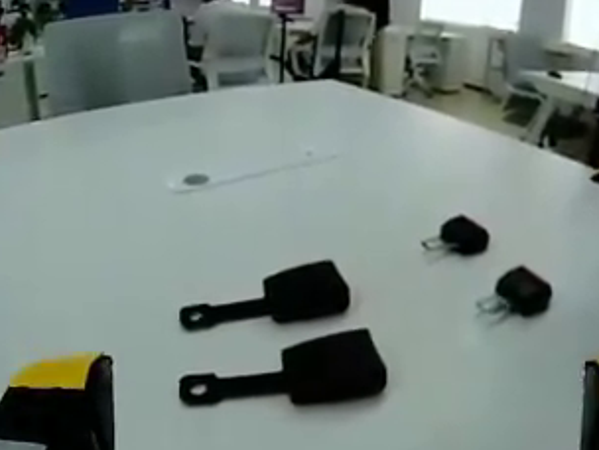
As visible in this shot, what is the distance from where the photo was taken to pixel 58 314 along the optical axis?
1.179 feet

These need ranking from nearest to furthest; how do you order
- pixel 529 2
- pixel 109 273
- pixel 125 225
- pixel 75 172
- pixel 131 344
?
1. pixel 131 344
2. pixel 109 273
3. pixel 125 225
4. pixel 75 172
5. pixel 529 2

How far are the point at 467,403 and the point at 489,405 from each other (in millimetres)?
18

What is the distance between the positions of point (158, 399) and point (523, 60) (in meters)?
3.025

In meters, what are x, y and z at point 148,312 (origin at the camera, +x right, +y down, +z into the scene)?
(-0.145, 0.087, 0.378)

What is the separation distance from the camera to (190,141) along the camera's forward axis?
0.783 m

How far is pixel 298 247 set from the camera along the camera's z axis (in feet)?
1.582

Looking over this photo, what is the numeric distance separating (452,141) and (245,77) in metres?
2.001

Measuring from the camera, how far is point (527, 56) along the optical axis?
2491mm

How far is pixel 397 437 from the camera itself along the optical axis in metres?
0.269

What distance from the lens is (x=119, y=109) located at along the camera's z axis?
0.982 metres

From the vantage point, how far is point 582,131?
2.250 metres

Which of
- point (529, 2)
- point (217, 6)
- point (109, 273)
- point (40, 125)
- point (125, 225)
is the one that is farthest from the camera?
point (529, 2)

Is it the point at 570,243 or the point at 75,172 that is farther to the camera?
the point at 75,172

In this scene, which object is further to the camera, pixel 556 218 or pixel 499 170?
pixel 499 170

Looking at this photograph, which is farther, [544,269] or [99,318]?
[544,269]

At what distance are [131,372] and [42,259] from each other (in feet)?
0.711

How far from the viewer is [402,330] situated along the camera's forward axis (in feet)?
1.197

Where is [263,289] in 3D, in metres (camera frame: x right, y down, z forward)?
(-0.035, 0.062, 0.396)

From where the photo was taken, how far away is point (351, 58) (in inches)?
119.46

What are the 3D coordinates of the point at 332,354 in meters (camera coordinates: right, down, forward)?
(0.023, 0.098, 0.305)

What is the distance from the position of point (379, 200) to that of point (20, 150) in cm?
72.5

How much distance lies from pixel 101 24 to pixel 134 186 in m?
0.735
